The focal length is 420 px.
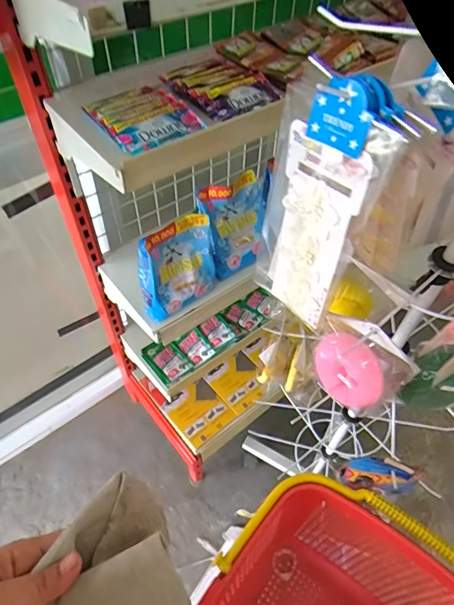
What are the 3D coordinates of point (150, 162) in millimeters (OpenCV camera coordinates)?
(-95, -175, 520)

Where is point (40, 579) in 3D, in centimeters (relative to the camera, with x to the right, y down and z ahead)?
(-11.8, 17.5, 26.3)

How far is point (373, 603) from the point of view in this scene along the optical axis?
23.15 inches

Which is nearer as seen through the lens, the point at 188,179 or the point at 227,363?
the point at 188,179

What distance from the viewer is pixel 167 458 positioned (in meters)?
1.308

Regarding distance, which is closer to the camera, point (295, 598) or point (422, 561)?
point (422, 561)

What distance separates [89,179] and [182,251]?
22.2cm

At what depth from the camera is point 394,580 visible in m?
0.983

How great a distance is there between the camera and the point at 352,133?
0.291 metres

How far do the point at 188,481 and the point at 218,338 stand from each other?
0.499 m

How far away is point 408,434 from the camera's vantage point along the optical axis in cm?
136.3

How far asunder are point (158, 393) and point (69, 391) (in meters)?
0.400

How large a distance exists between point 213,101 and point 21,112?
1.186 ft

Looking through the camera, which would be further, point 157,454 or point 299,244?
point 157,454

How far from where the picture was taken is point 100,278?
0.926m

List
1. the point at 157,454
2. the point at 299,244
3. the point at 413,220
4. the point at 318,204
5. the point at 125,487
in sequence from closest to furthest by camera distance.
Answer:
the point at 125,487 → the point at 318,204 → the point at 299,244 → the point at 413,220 → the point at 157,454

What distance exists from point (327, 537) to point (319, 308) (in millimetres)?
904

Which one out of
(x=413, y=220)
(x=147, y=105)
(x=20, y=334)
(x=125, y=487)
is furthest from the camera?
(x=20, y=334)

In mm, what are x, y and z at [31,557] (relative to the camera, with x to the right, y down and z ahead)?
(-131, 171, 279)

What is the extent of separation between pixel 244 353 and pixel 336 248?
938 mm

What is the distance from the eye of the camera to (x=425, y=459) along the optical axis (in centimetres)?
134.6

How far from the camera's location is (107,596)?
26.3 centimetres

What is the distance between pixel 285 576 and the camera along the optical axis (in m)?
0.612
